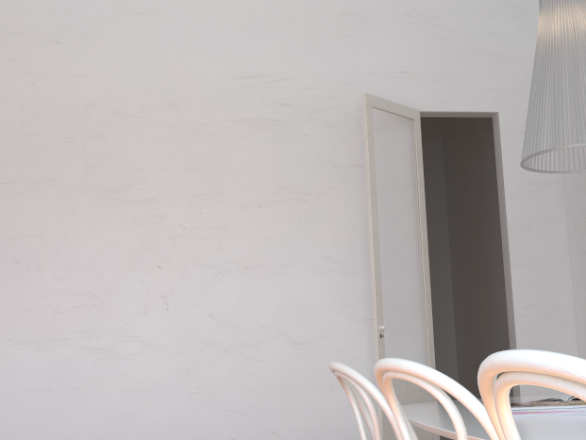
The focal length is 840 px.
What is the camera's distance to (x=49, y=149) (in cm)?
415

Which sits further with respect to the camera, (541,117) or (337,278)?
(337,278)

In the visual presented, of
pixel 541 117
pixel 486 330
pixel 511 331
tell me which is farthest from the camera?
pixel 486 330

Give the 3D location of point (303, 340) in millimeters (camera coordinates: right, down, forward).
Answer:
(52, 588, 4103)

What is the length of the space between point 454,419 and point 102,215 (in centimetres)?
304

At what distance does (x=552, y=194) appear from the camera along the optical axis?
4.36m

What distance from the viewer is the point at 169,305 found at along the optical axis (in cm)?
407

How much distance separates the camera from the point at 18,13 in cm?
425

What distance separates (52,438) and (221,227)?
1.24 meters

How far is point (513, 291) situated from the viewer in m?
4.25

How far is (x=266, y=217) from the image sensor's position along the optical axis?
13.8ft

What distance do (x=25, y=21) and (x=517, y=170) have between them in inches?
103

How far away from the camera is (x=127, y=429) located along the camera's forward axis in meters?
3.96

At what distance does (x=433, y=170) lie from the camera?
21.8ft

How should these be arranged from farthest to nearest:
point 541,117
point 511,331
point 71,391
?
point 511,331 > point 71,391 > point 541,117

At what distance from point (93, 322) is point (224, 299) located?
0.61m

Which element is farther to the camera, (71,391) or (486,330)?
(486,330)

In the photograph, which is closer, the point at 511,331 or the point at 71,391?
the point at 71,391

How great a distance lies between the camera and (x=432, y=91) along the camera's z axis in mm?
4394

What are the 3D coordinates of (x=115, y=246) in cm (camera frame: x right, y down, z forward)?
(-85, 13, 410)

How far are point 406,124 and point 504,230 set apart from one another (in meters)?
0.77

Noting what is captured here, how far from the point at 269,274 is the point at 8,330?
1.22m

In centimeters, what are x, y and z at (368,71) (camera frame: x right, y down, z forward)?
(40, -78, 438)
